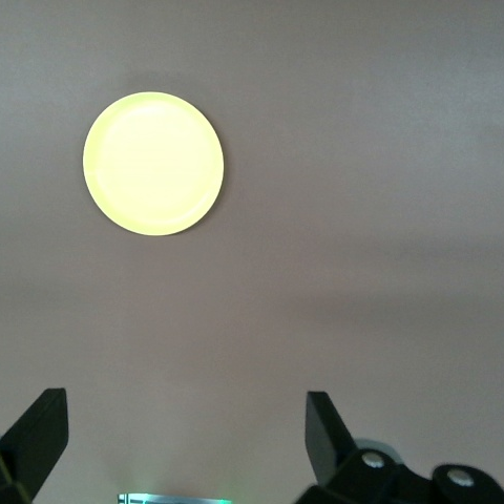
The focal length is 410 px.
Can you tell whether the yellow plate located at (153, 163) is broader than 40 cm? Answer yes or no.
no

